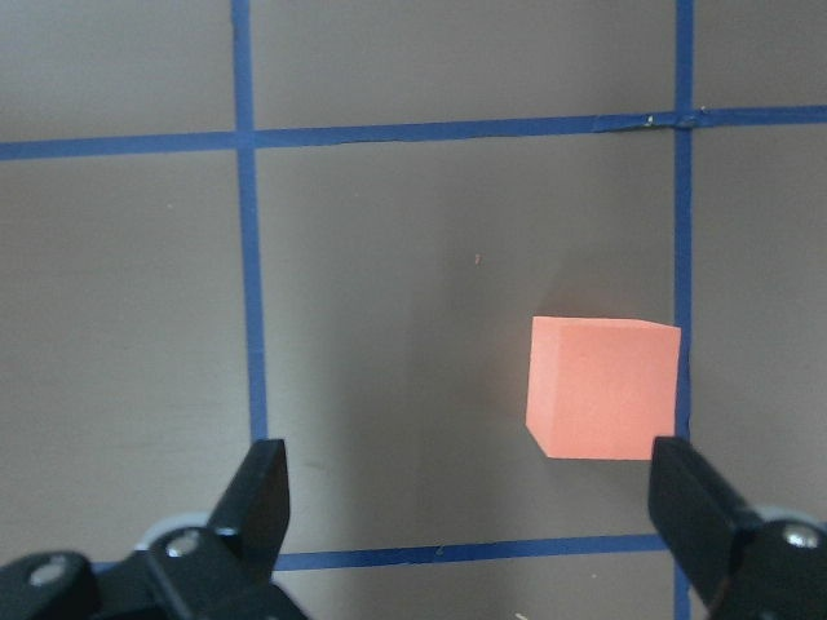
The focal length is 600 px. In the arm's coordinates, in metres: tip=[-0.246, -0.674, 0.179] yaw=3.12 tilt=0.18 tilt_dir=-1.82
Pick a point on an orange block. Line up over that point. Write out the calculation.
Orange block: at (604, 373)
Going straight down, the gripper lands at: (439, 366)
Gap right in the image ≈ 0.076 m
Gap up in the image ≈ 0.003 m
Image right, in the arm's axes = (cos(yaw), sin(yaw)) = (cos(3.12), sin(3.12)) = (-1.000, 0.022)
Image up, in the arm's axes = (-sin(yaw), cos(yaw)) = (-0.022, -1.000)
Move = gap right × image right + gap up × image up = 0.076 × (-1.000, 0.022) + 0.003 × (-0.022, -1.000) = (-0.076, -0.001) m
Target = tip + move = (-0.246, -0.674) + (-0.076, -0.001) = (-0.322, -0.675) m
Length of the move = √((-0.076)² + (-0.001)²) = 0.076 m
Already lined up (within 0.02 m)? 0.076 ≥ 0.02, so no
